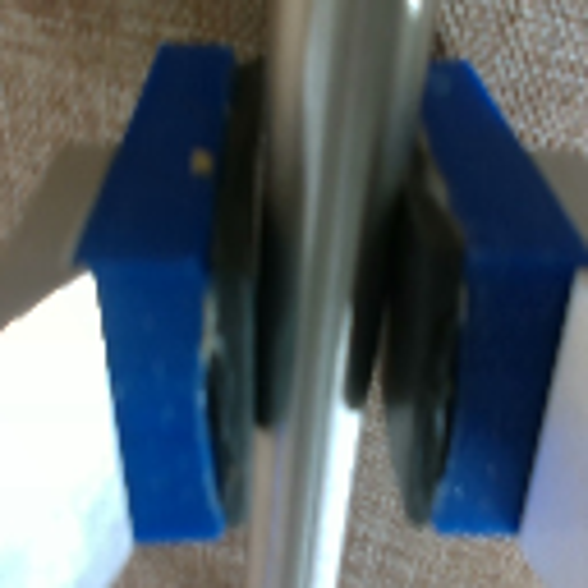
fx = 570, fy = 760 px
### Which is farther out, the spot at pixel (415, 548) or the spot at pixel (158, 553)?
spot at pixel (158, 553)

### what depth is the spot at pixel (406, 562) at
I need it in centimeters. Just the number.
23.1

### Depth of the spot at pixel (571, 48) from the viewer in centimeters? Just the number.
14.9

### Calculate the distance from the spot at pixel (415, 548) to the spot at pixel (406, 562). I need it in centimeters. Just the number.
0.8

### How far apart, point to point, are the spot at pixel (571, 48) and the spot at pixel (6, 43) in centimeters? Just the number.
16.5

### What is the distance between the camera and the spot at pixel (406, 544) in centimeters? Just the number.
22.6

### Which would the camera see as farther away: the spot at pixel (6, 43) or the spot at pixel (356, 525)?
spot at pixel (356, 525)

